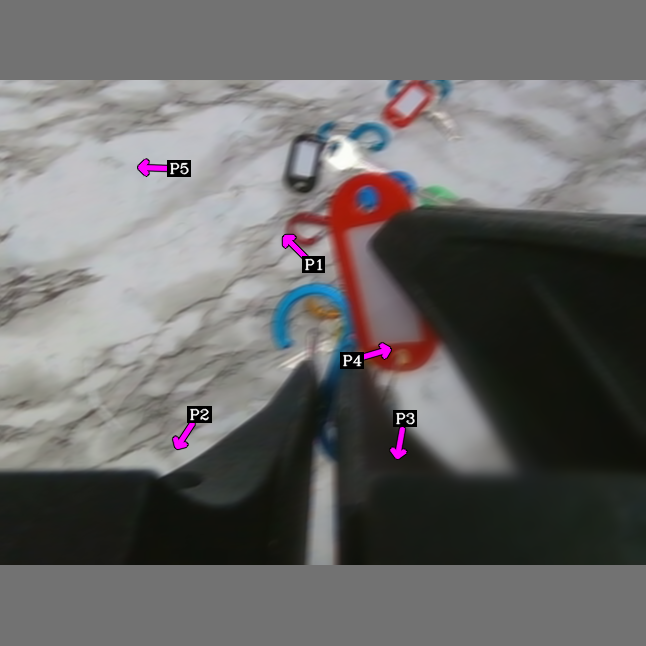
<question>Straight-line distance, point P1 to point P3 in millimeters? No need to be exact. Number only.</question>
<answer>288</answer>
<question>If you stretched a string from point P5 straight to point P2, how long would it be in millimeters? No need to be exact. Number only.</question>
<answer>181</answer>
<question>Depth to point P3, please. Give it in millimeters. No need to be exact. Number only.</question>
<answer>83</answer>
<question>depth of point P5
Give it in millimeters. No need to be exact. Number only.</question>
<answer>362</answer>
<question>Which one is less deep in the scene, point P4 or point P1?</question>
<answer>point P4</answer>
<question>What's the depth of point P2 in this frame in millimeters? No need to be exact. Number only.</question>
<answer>294</answer>
